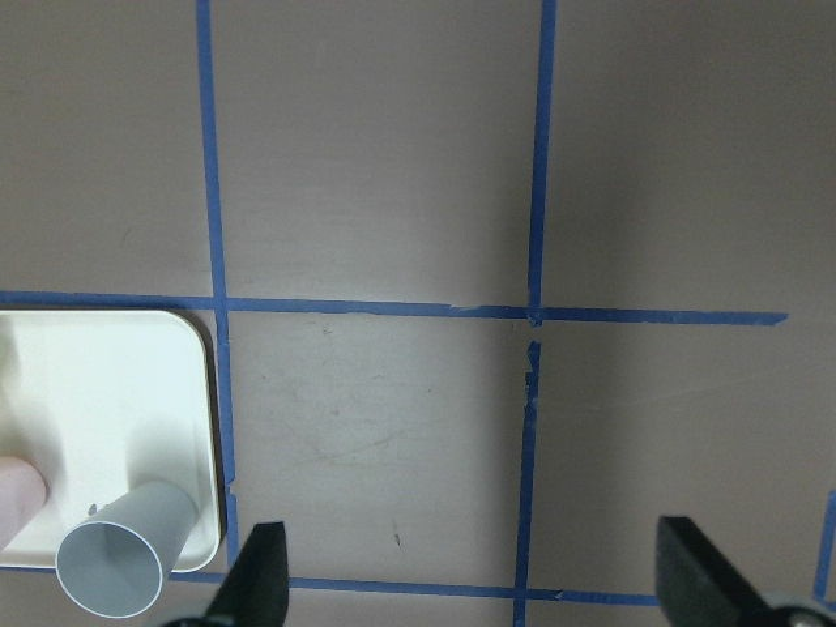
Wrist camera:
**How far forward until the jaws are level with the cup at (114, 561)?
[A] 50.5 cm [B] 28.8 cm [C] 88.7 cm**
[B] 28.8 cm

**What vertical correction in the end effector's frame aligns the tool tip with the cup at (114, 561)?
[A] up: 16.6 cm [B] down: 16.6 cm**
[B] down: 16.6 cm

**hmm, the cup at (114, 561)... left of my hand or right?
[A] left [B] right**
[A] left

